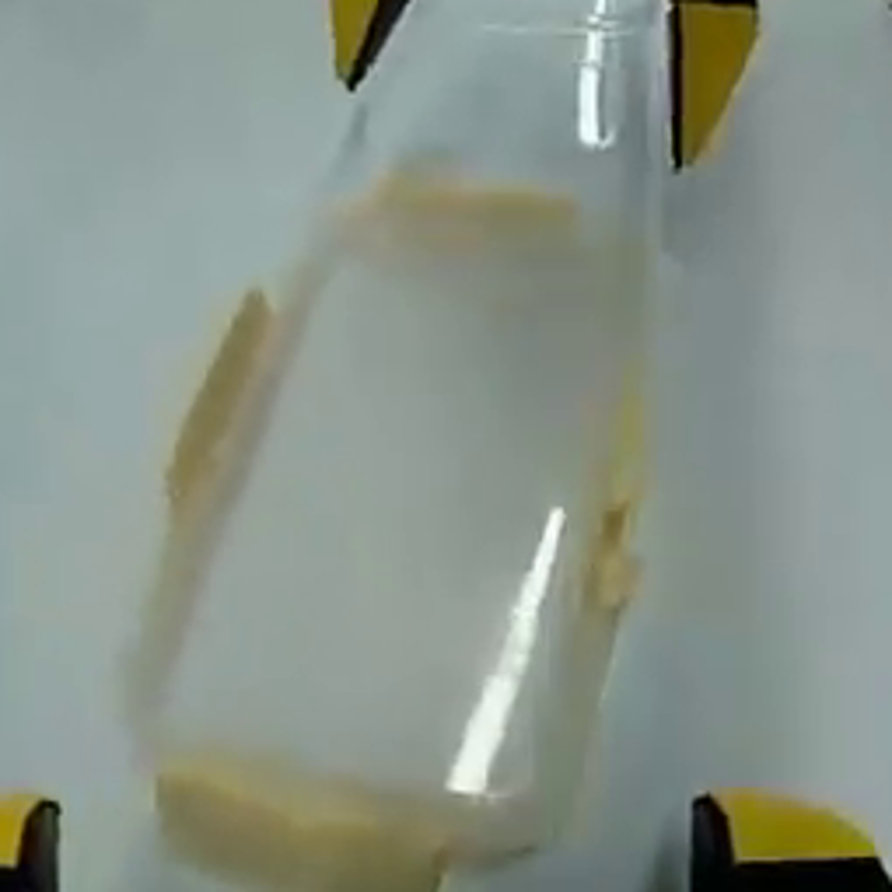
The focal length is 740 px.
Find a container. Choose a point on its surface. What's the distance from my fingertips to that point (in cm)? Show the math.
Where the fingertips would meet: at (397, 746), depth ≈ 12.4 cm
Container: at (407, 459), depth ≈ 19.1 cm
Ahead = object depth − fingertip depth = 19.1 − 12.4 = 6.7 cm
Right of the fingertips ≈ 0.2 cm
Down from the fingertips ≈ -5.0 cm
Straight-line distance = √(ahead² + right² + down²) = √(6.7² + 0.2² + (-5.0)²) = 8.4 cm
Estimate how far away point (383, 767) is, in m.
0.15
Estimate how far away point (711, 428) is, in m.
0.18
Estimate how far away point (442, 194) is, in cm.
24.2
